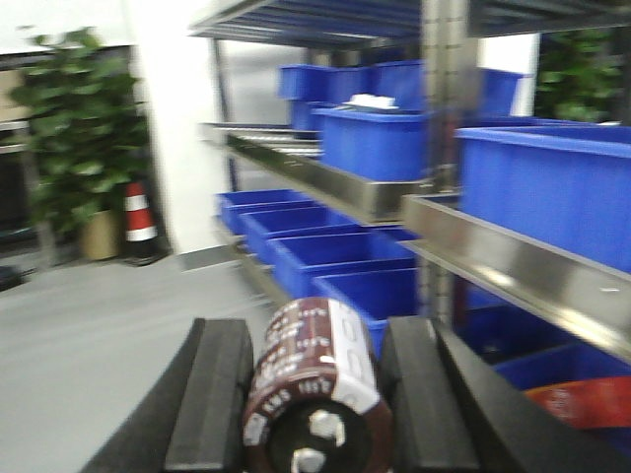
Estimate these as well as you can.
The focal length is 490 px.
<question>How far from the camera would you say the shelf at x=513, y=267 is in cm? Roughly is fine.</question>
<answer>79</answer>
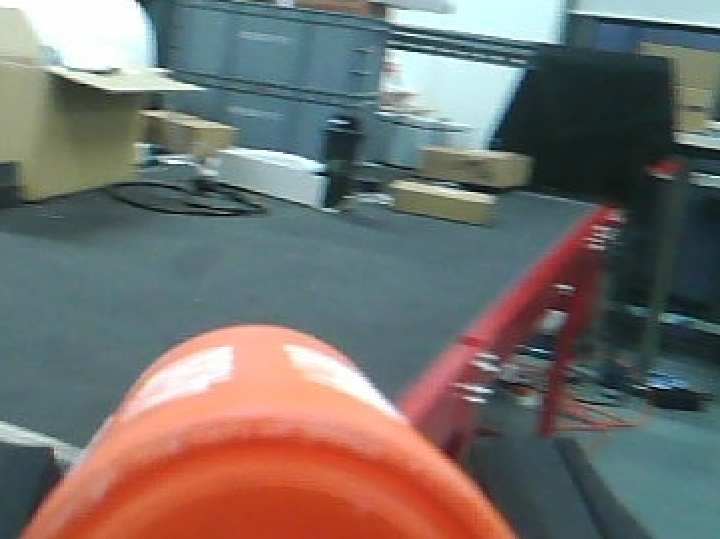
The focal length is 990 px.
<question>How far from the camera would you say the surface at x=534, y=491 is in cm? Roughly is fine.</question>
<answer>11</answer>
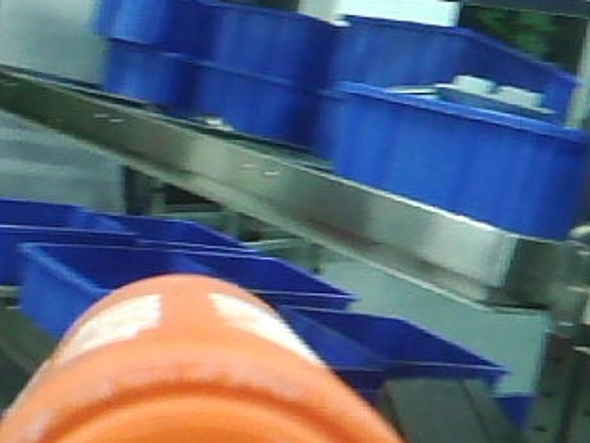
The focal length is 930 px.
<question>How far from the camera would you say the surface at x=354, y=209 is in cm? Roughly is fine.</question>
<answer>130</answer>
